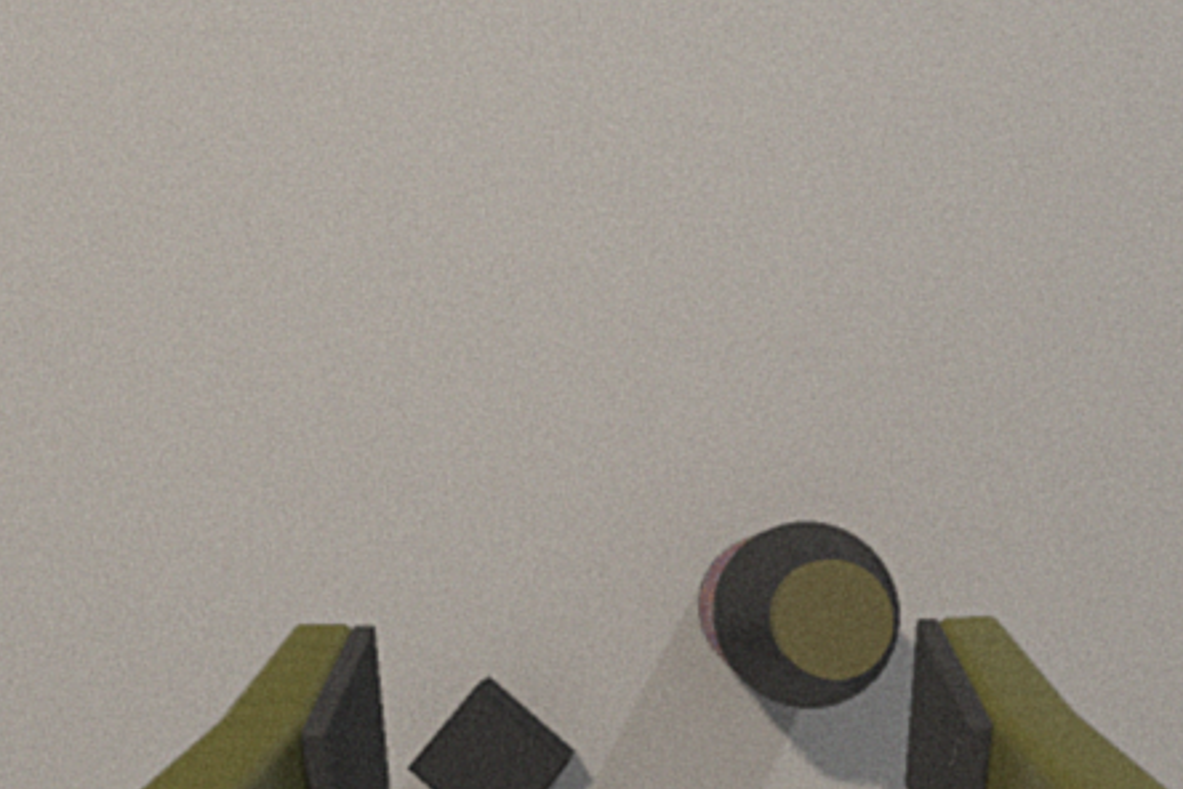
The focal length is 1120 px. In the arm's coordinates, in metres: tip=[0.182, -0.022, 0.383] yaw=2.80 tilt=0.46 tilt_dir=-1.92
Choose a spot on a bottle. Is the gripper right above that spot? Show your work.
Bottle: at (805, 614)
Going straight down, the gripper lands at: (643, 616)
Error right in the image ≈ 0.042 m
Error up in the image ≈ 0.004 m
Image right, in the arm's axes = (cos(yaw), sin(yaw)) = (cos(2.80), sin(2.80)) = (-0.942, 0.335)
Image up, in the arm's axes = (-sin(yaw), cos(yaw)) = (-0.335, -0.942)
Move = error right · image right + error up · image up = 0.042 · (-0.942, 0.335) + 0.004 · (-0.335, -0.942) = (-0.041, 0.010) m
Goal = tip + move = (0.182, -0.022) + (-0.041, 0.010) = (0.141, -0.012) m
Distance to move = √((-0.041)² + 0.010²) = 0.042 m
Lined up (within 0.02 m)? 0.042 ≥ 0.02, so no
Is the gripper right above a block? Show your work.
Block: at (491, 761)
Going straight down, the gripper lands at: (643, 616)
Error right in the image ≈ -0.054 m
Error up in the image ≈ -0.048 m
Image right, in the arm's axes = (cos(yaw), sin(yaw)) = (cos(2.80), sin(2.80)) = (-0.942, 0.335)
Image up, in the arm's axes = (-sin(yaw), cos(yaw)) = (-0.335, -0.942)
Move = error right · image right + error up · image up = -0.054 · (-0.942, 0.335) + (-0.048) · (-0.335, -0.942) = (0.067, 0.027) m
Goal = tip + move = (0.182, -0.022) + (0.067, 0.027) = (0.249, 0.005) m
Distance to move = √(0.067² + 0.027²) = 0.072 m
Lined up (within 0.02 m)? 0.072 ≥ 0.02, so no
